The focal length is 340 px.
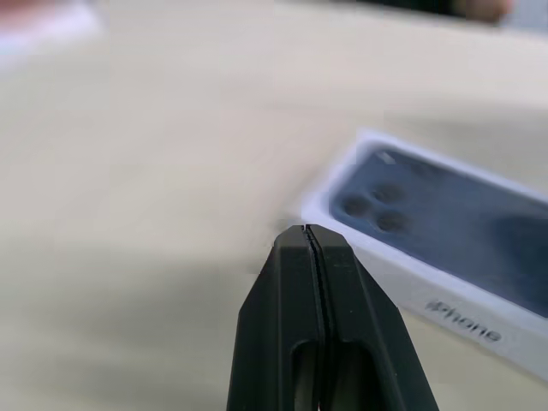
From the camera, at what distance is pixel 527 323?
4.54 inches

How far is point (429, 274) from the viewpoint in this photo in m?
0.12

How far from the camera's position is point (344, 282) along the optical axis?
0.07m

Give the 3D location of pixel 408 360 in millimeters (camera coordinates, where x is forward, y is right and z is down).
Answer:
(58, 23, 26)

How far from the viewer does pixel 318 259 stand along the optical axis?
0.238 feet

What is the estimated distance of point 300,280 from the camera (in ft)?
0.22

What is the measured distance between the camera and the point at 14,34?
1.059ft

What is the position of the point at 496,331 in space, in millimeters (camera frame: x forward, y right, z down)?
(122, 81, 46)

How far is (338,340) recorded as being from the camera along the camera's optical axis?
59mm

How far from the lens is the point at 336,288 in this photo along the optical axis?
6.6cm

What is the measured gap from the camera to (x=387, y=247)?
0.13 metres

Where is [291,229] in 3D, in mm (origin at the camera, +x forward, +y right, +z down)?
(91, 5, 6)

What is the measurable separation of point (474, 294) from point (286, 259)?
0.09 m
